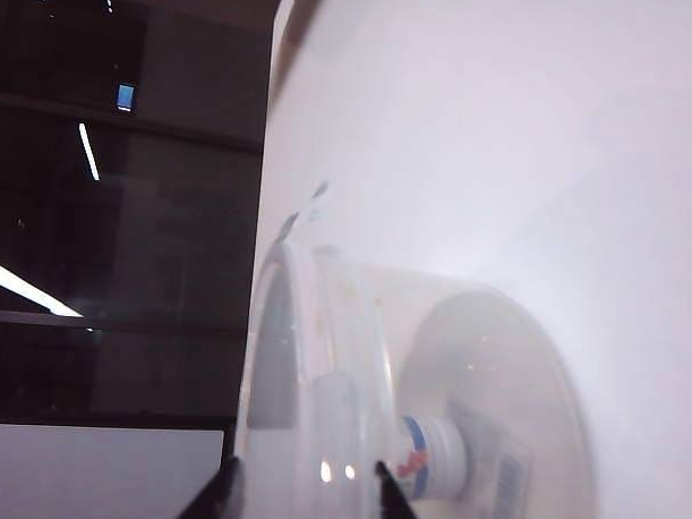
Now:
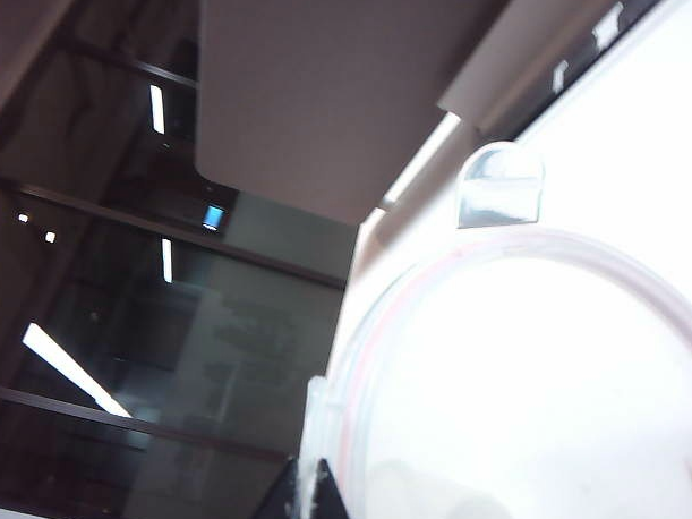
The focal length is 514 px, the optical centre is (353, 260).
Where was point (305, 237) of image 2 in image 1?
[230, 102]
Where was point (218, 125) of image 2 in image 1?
out of view
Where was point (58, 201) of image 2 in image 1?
out of view
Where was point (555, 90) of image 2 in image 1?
out of view
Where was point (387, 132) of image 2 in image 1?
out of view
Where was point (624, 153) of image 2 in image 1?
out of view
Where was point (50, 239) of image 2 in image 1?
out of view
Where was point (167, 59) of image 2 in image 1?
out of view
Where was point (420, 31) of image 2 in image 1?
out of view
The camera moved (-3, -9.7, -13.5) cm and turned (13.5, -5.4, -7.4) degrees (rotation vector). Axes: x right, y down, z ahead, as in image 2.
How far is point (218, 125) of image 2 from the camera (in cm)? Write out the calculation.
In image 1: out of view, so can't triangulate
Estimated depth: about 71.7 cm
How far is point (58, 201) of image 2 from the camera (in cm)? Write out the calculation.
In image 1: out of view, so can't triangulate
Estimated depth: about 279.1 cm
